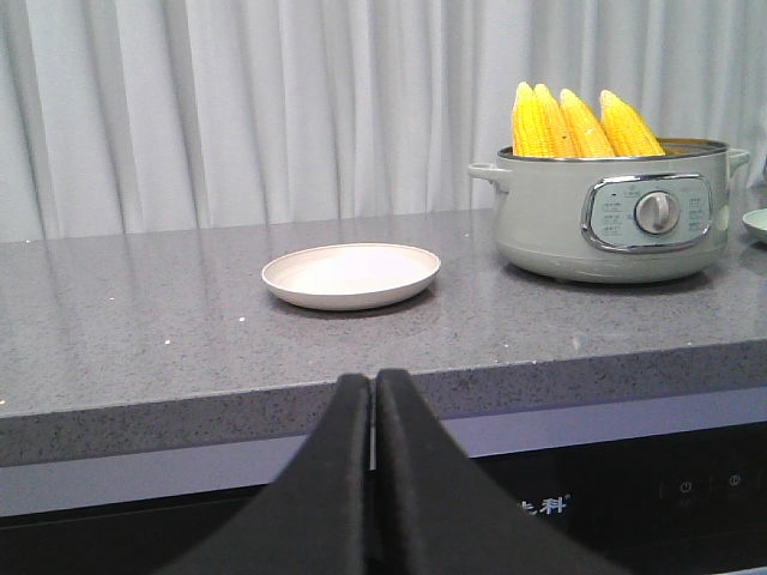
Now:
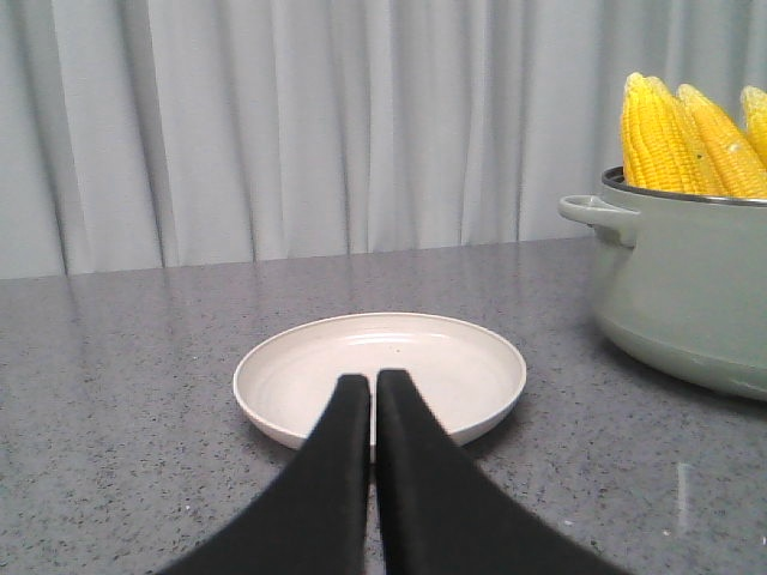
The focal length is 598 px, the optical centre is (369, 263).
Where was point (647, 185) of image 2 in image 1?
[522, 154]
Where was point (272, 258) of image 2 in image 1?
[280, 222]
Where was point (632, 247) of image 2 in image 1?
[507, 192]
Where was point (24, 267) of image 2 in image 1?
[93, 229]
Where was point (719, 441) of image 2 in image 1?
[546, 300]
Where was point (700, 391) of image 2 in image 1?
[550, 281]
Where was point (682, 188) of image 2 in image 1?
[543, 156]
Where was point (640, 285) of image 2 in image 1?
[511, 215]
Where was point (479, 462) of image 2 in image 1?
[405, 311]
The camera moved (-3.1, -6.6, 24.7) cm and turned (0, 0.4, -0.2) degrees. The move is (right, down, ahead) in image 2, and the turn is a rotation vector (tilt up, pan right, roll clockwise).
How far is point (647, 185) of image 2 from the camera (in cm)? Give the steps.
Match in image 1: (522, 154)
Lens distortion: small
Without the rotation = (522, 154) rotated by (0, -0.4, 0.2) degrees = (518, 155)
Shift in x = 518 − 647 = -129 px
Pixels from centre = 518 − 369 = 149 px
Depth = (focal length × move right − pixels from centre × move ahead) ÷ shift = (598 × (-3.1) − 149 × 24.7) ÷ (-129) = (-1853.8 − 3680.3) ÷ (-129) = -5534.1 ÷ (-129) = 42.9 cm
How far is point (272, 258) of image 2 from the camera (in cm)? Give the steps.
Match in image 1: (280, 222)
Lens distortion: small
Without the rotation = (280, 222) rotated by (0, -0.4, 0.2) degrees = (276, 222)
Shift in y = 222 − 258 = -36 px
Pixels from centre = 222 − 263 = -41 px
Depth = (focal length × move down − pixels from centre × move ahead) ÷ shift = (598 × (-6.6) − (-41) × 24.7) ÷ (-36) = (-3946.8 − (-1012.7)) ÷ (-36) = -2934.1 ÷ (-36) = 81.5 cm
